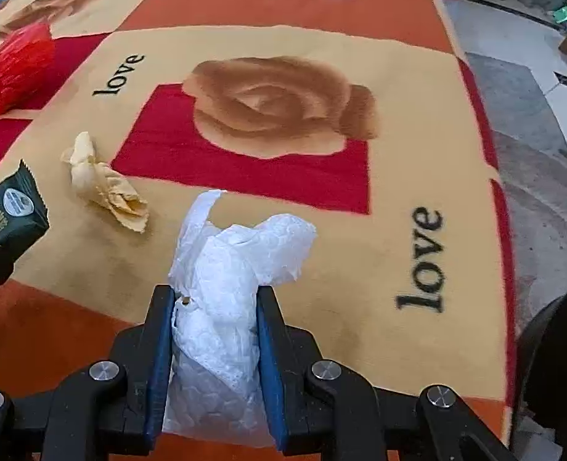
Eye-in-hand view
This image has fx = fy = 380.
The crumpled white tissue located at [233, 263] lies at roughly 11.0 cm from the camera.
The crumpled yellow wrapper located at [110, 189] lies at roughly 18.8 cm from the camera.
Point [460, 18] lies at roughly 133.8 cm from the camera.
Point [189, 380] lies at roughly 9.4 cm from the camera.
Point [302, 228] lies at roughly 13.6 cm from the camera.
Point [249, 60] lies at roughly 27.1 cm from the camera.
